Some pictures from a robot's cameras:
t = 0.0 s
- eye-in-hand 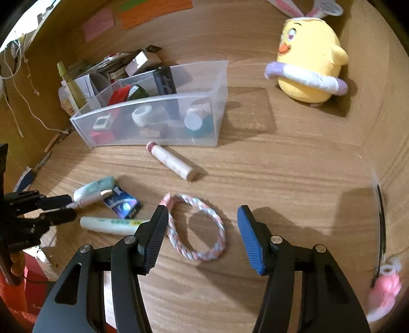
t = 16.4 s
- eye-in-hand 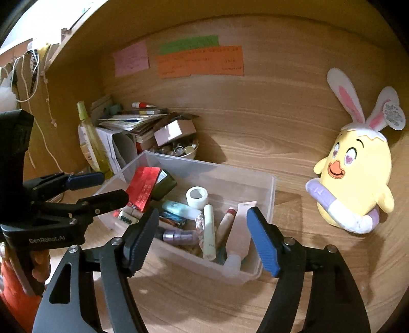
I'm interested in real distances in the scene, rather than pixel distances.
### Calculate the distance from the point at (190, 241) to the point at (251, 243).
~3.8 inches

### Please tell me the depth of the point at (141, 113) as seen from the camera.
~14.2 inches

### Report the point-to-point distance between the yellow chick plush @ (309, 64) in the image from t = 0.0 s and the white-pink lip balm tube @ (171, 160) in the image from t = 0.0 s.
~9.7 inches

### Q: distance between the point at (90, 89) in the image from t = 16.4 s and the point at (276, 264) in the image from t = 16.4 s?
~23.9 inches

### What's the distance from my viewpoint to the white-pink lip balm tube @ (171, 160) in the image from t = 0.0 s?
~6.8 inches

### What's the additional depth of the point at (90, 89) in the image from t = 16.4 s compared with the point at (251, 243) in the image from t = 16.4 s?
~6.5 inches

